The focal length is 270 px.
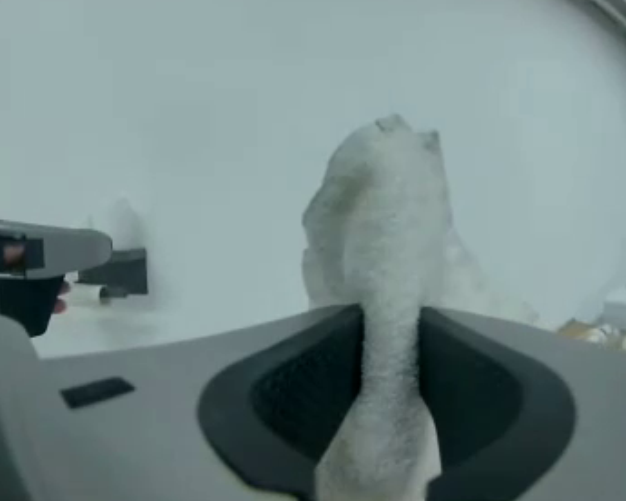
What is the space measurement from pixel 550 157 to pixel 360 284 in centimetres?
121.7

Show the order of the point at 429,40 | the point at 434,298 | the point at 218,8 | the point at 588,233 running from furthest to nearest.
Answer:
the point at 588,233, the point at 429,40, the point at 218,8, the point at 434,298

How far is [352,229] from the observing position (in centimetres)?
11.4

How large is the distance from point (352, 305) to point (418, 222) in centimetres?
4.3

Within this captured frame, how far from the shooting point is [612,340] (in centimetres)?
58.8

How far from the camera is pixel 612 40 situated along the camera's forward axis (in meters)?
0.915

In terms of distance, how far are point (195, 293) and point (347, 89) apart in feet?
2.147

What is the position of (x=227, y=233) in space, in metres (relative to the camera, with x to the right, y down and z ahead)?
(-0.199, -0.035, 0.660)

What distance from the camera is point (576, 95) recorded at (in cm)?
82.4

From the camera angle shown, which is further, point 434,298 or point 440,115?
point 440,115

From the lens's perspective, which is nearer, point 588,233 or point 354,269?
point 354,269

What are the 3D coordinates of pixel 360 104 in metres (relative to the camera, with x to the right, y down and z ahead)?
(0.120, -0.406, 0.683)

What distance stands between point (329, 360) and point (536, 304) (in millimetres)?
1061

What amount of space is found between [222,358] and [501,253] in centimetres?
93.5

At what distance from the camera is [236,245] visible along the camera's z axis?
66.4 centimetres

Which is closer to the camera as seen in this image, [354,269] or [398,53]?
[354,269]

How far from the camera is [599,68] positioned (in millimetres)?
866

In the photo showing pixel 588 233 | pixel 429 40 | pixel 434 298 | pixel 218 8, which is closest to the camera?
pixel 434 298

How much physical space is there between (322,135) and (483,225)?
57.6 centimetres

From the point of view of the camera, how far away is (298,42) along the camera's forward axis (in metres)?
0.648

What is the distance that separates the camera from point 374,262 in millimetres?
108

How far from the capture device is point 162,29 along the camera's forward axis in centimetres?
59.6

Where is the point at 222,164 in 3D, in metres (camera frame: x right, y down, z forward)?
(-0.225, -0.196, 0.647)
